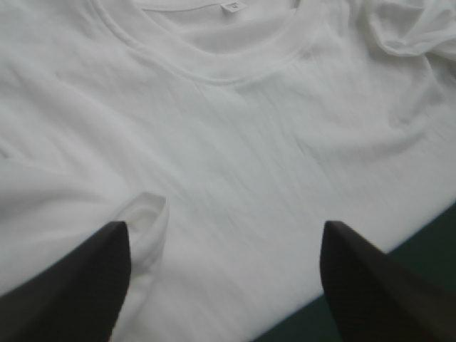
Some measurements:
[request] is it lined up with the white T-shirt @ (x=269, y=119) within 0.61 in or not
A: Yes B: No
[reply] B
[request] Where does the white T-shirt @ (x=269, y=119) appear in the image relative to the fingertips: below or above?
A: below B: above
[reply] B
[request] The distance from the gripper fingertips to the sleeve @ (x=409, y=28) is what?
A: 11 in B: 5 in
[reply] A
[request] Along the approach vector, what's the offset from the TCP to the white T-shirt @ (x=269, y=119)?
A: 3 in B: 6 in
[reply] B
